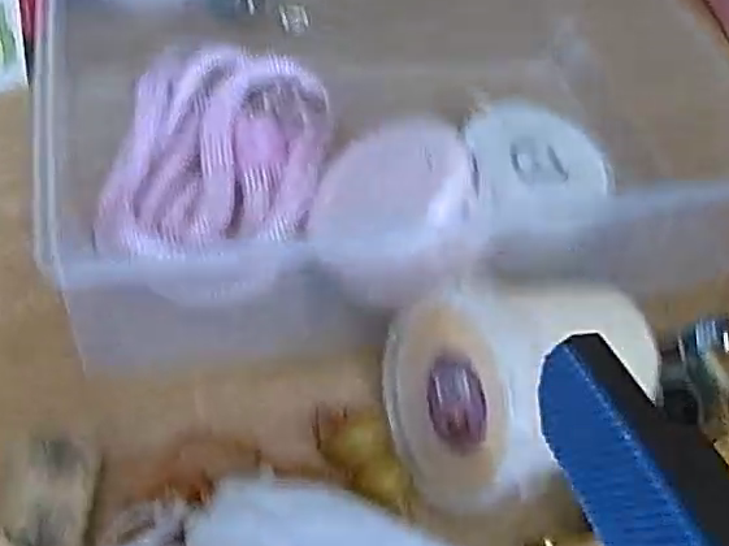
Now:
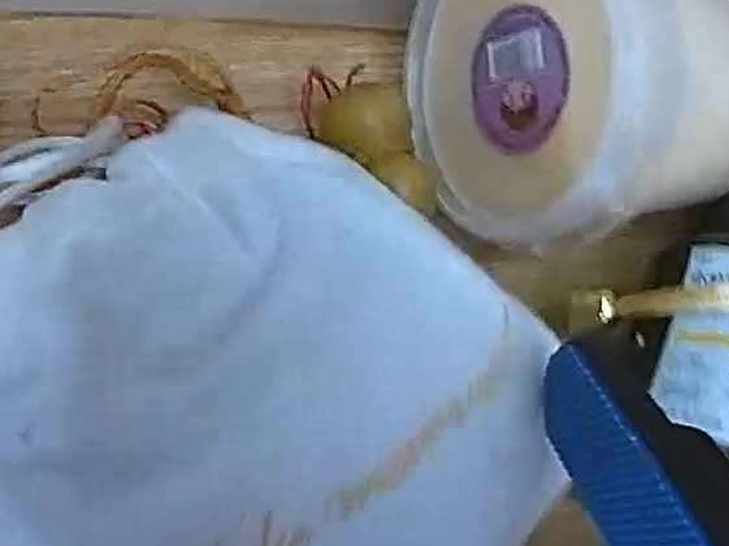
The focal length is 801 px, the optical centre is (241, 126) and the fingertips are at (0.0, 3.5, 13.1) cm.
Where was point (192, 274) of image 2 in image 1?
out of view
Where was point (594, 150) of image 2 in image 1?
[504, 456]
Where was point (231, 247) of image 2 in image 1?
out of view
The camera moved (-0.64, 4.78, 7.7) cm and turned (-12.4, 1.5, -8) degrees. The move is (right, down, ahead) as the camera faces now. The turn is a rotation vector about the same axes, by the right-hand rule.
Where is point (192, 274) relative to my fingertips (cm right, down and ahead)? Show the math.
In image 1: out of view, so can't triangulate
Depth ≈ 11.3 cm
Right of the camera = (x - centre x) × depth / focal length = (192 - 241) × 11.3 / 801 = -0.7 cm
Down from the camera = (y - centre y) × depth / focal length = (274 - 126) × 11.3 / 801 = 2.1 cm
From the fingertips = (right, down, depth) - fingertips = (-0.7, 2.1, 11.3) - (0.0, 3.5, 13.1) = (-0.7, -1.4, -1.8) cm
Would closing now pinch that exact spot? maybe
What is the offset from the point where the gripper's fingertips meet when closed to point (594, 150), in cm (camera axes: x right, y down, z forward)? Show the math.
In image 1: (504, 456)
Lens distortion: noticeable, but triangulation still works here
Corrected for the turn = (504, 456) rotated by (12.4, -1.5, 8) degrees = (431, 295)
Shift in x = 431 - 594 = -163 px
Pixels from centre = 431 - 241 = 190 px
Depth = (focal length × move right - pixels from centre × move ahead) / shift = (801 × (-0.64) - 190 × 7.7) / (-163) = (-512.64 - 1463) / (-163) = -1975.64 / (-163) = 12.1 cm
Right of the camera ≈ 5.7 cm
Down from the camera ≈ 0.4 cm
From the fingertips = (right, down, depth) - fingertips = (5.7, 0.4, 12.1) - (0.0, 3.5, 13.1) = (5.7, -3.1, -1.0) cm
Would closing now pinch that exact spot? no
